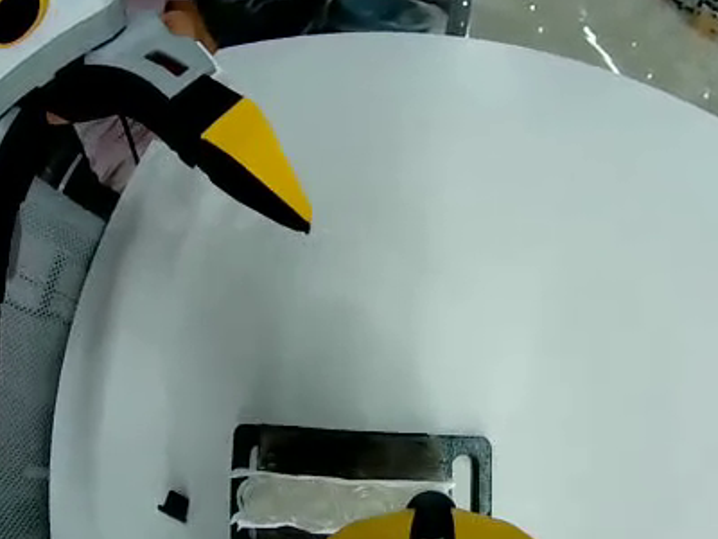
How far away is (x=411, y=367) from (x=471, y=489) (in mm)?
72

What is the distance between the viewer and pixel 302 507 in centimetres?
12.7

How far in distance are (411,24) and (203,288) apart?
1.136 metres

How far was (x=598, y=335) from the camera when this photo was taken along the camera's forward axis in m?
0.193

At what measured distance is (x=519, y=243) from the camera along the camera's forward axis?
227mm

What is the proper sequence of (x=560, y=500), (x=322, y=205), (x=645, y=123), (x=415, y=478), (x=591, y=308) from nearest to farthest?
(x=415, y=478) → (x=560, y=500) → (x=591, y=308) → (x=322, y=205) → (x=645, y=123)

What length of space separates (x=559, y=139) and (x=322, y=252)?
0.699 ft

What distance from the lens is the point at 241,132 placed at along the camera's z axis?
4.46 inches

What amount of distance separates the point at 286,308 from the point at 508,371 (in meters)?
0.133

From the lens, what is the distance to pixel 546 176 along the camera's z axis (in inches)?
9.92

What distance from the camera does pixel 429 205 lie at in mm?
245

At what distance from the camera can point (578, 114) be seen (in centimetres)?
28.8

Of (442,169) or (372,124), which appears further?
(372,124)

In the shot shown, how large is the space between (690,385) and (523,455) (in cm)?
13.4

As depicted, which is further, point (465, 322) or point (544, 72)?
point (544, 72)

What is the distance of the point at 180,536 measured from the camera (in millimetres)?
162

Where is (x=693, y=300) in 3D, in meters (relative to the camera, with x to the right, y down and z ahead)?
(0.241, 0.014, 0.196)

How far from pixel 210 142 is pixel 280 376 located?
134 millimetres

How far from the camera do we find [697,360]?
6.93 inches

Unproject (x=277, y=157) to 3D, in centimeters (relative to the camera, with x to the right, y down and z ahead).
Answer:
(-2.7, -3.6, 11.5)

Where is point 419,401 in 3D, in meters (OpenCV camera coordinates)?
(0.030, 0.069, 0.188)

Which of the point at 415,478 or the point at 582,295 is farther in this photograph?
the point at 582,295

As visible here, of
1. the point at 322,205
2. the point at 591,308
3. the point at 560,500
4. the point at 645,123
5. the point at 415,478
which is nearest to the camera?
the point at 415,478
